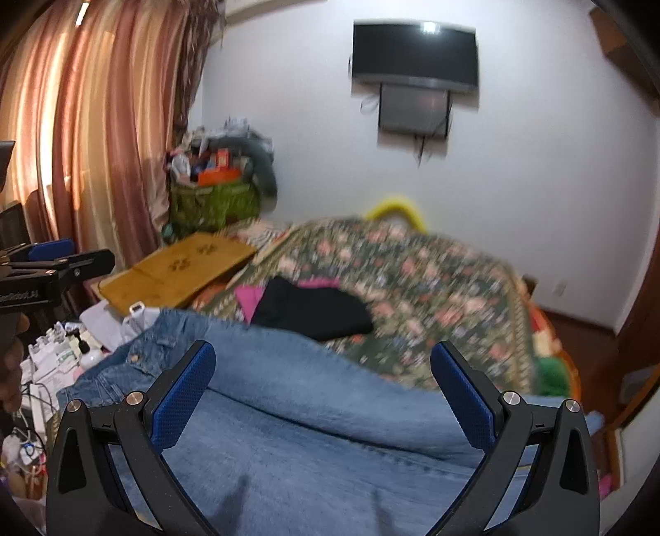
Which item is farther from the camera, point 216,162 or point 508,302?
point 216,162

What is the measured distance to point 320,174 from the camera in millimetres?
1606

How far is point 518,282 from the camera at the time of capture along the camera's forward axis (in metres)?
0.601

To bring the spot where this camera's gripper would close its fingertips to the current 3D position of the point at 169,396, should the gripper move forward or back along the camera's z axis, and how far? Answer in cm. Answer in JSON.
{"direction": "back", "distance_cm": 6.1}

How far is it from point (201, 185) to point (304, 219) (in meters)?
0.764

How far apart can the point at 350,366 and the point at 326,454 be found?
16.7 centimetres

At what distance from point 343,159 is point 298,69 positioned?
0.744 meters

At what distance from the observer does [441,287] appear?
0.621m

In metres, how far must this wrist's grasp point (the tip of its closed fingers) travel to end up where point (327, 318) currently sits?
0.318

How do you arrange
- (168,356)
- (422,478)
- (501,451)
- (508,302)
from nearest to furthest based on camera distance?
(501,451), (422,478), (168,356), (508,302)

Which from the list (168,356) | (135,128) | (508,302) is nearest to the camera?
(168,356)

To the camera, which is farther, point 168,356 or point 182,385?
point 168,356

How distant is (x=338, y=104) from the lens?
4.405 ft

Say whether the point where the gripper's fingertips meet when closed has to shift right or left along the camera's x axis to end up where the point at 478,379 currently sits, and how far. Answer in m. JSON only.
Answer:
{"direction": "right", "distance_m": 0.059}

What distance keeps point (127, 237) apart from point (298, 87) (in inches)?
59.41

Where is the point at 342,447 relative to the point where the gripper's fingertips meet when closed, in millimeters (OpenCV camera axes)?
(19, 143, 87)

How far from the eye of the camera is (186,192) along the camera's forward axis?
4.906 ft

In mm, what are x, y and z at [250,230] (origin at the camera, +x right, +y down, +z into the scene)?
(-329, -192, 1115)

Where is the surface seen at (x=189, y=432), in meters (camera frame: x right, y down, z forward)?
(-0.136, 0.163, 0.197)

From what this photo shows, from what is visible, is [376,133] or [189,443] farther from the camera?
[376,133]

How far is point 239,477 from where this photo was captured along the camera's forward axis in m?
0.158

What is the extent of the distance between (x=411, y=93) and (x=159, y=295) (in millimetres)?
1498

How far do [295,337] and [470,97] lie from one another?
5.052 feet

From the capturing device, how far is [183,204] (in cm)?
155.8

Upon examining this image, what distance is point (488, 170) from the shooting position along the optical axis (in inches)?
45.78

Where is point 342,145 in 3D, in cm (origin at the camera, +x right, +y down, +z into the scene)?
(12.6, -80.1, 146.1)

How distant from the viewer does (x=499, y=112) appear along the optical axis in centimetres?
97.0
